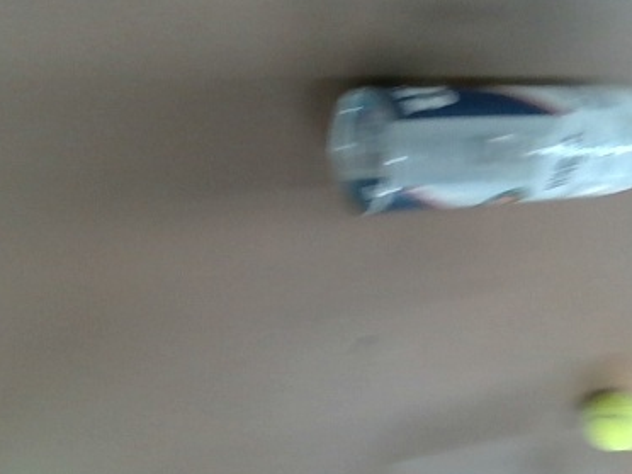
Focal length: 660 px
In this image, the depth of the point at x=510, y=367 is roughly 0.646 meters.
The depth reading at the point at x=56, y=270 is 0.415 meters.
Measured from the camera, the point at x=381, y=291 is 0.523 meters away.
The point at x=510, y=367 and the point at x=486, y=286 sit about 0.129 meters from each other.
